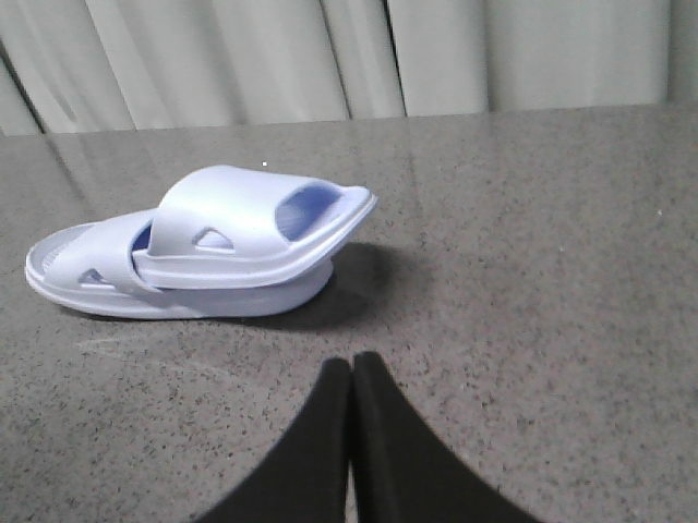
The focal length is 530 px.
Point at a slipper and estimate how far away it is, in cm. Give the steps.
Pixel: (98, 267)
Endpoints: (199, 172), (202, 316)
Apparent span = √((202 − 199)² + (316 − 172)²) = 144 px
Real span ≈ 10.0 cm
Distance = focal length × real span ÷ apparent span = 530 × 10.0 ÷ 144 = 36.8 cm
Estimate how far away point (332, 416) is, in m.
0.09
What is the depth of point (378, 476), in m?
0.07
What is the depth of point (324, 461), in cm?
7.4
